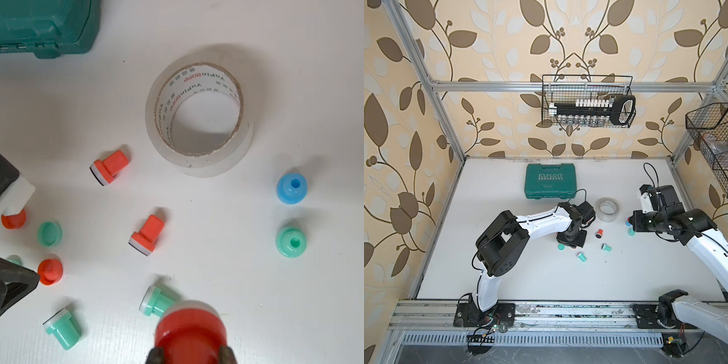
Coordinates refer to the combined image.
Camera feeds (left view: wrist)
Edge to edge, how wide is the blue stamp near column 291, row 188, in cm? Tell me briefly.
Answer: The blue stamp near column 291, row 188: about 2.6 centimeters.
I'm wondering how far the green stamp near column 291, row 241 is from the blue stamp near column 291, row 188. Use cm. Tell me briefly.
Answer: It comes to 4.3 centimeters.
